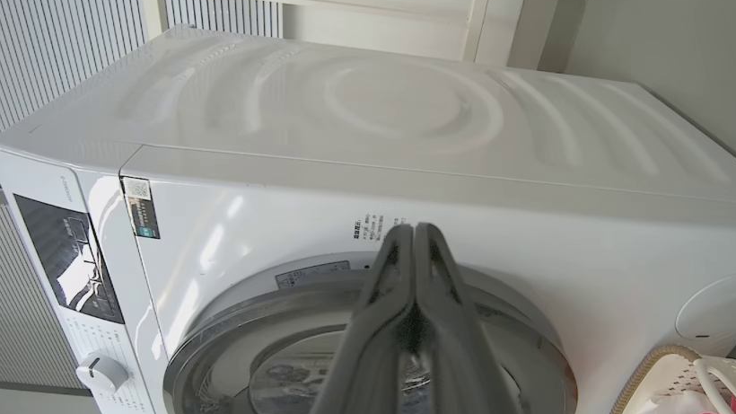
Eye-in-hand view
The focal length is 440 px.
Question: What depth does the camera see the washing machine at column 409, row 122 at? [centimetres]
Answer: 50.2

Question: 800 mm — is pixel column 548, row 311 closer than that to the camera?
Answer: Yep

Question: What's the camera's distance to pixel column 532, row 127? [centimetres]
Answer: 51.7

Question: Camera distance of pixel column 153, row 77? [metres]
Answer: 0.557

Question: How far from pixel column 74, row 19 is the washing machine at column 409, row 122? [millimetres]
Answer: 1168

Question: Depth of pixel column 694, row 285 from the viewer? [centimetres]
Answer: 44.0

